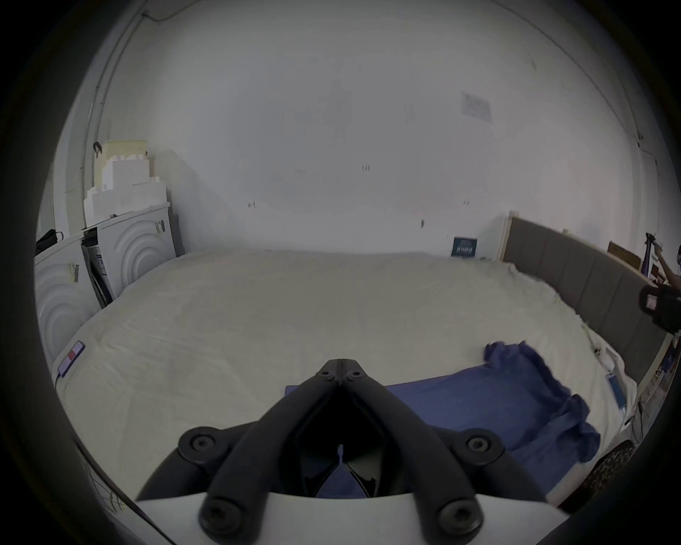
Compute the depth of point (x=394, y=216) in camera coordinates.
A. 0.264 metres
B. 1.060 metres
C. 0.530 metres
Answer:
B
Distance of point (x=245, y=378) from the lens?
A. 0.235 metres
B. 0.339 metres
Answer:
B
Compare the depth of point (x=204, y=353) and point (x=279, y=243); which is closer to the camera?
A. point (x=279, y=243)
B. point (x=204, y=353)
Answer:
B
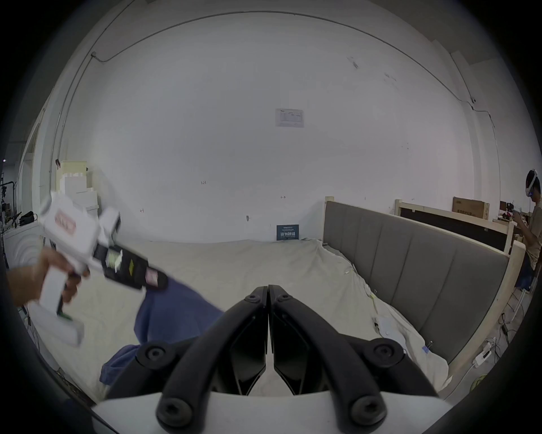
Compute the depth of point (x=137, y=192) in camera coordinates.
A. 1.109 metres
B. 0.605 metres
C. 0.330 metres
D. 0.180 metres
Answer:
A
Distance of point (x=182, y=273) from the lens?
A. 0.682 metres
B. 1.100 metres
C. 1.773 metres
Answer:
A
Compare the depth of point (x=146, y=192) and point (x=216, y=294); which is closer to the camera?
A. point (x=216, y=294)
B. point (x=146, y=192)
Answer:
A
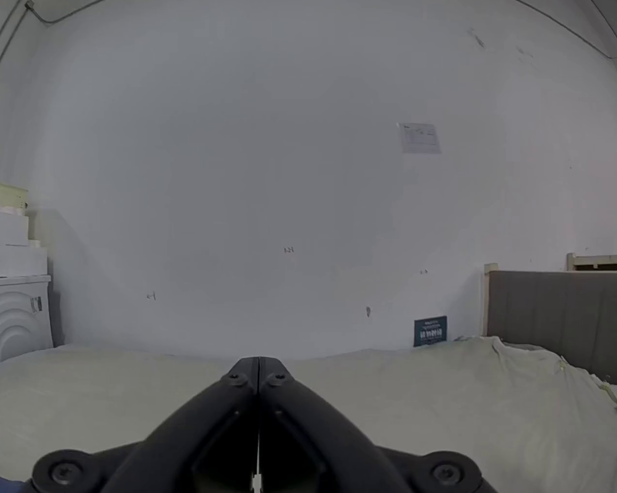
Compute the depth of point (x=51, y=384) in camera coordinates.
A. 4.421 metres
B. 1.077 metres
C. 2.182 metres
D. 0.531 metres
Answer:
D
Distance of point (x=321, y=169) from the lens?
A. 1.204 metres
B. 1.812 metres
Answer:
A
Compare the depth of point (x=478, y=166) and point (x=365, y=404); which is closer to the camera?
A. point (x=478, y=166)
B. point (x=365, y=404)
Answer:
B
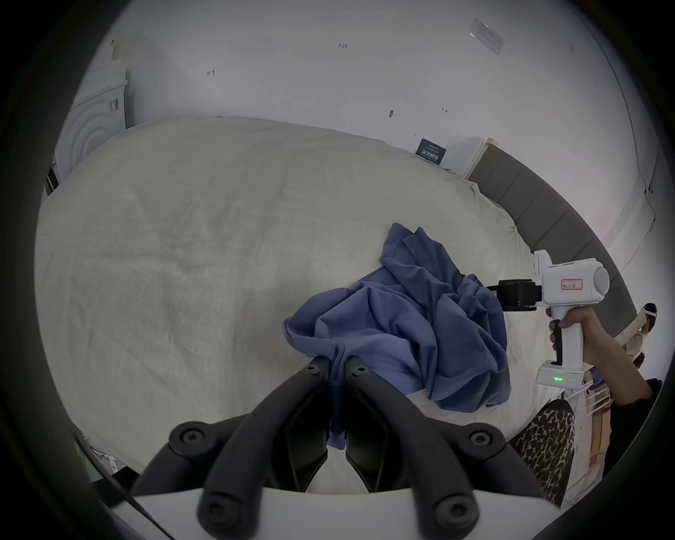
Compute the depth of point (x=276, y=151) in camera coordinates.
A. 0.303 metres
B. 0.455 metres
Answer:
B
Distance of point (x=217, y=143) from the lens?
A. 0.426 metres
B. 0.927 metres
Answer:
A
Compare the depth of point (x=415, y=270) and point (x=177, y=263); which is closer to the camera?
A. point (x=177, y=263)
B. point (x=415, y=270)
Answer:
A
